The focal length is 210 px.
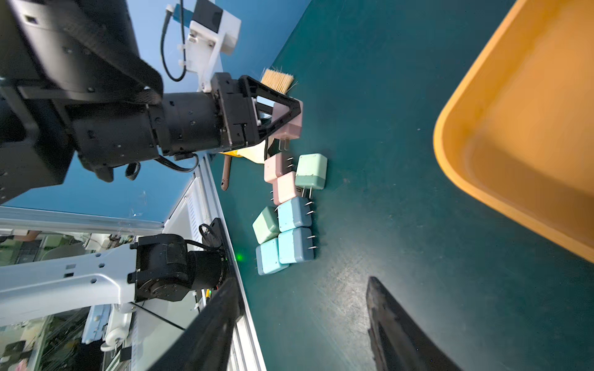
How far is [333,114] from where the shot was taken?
0.334m

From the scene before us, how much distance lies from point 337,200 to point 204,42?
0.756 ft

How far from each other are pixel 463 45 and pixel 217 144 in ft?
0.950

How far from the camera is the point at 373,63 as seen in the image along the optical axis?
30.8 cm

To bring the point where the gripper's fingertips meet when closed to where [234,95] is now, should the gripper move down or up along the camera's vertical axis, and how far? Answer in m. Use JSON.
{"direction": "up", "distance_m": 0.120}

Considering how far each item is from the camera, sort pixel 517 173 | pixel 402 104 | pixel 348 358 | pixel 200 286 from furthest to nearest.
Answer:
pixel 200 286 → pixel 402 104 → pixel 348 358 → pixel 517 173

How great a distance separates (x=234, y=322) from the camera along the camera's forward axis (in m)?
0.100

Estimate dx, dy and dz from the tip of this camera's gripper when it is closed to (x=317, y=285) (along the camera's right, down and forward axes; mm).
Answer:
(23, 84, 183)

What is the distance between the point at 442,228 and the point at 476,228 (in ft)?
0.083

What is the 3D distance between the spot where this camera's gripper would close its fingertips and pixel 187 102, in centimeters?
17.1

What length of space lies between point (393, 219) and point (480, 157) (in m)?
0.098

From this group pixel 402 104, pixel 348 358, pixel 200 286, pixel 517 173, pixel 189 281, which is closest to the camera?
pixel 517 173

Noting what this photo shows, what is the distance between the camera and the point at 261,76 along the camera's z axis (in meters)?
0.505

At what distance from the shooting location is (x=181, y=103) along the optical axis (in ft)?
0.582

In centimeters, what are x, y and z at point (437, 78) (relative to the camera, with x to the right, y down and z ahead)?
(16.6, -10.7, 24.4)

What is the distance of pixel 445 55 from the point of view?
0.804 feet

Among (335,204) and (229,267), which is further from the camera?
(229,267)

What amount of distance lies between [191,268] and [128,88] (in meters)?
0.294

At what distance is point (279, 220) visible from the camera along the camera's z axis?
0.317 m

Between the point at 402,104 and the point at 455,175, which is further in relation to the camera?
the point at 402,104

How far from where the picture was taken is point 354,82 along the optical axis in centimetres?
32.2

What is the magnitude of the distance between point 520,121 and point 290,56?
397 mm

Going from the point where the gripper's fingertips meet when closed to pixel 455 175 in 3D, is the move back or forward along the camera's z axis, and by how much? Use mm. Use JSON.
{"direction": "forward", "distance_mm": 61}

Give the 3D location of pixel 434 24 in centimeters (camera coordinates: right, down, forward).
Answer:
(17.5, -17.9, 26.3)

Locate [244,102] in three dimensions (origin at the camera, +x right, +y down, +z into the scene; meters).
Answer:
(-0.048, -0.064, 0.192)

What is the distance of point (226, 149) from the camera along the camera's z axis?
20.8 centimetres
